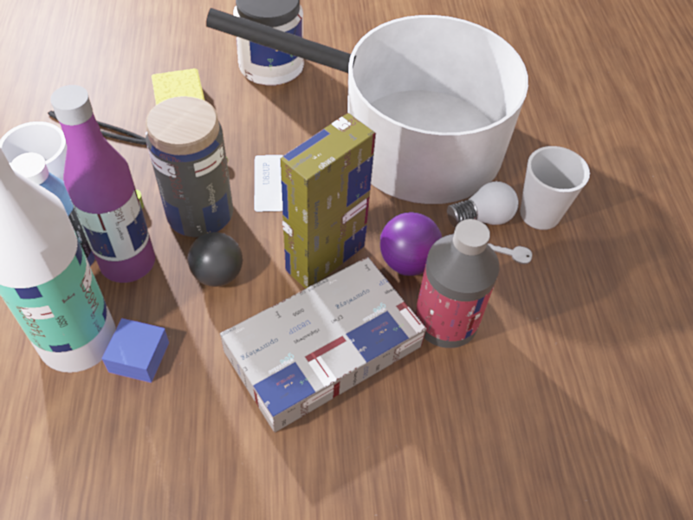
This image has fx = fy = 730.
measured depth of the point at [501, 274]:
794 mm
the bulb @ [486, 205] camera distance:
800 mm
measured depth of the jar @ [190, 165]:
707 mm
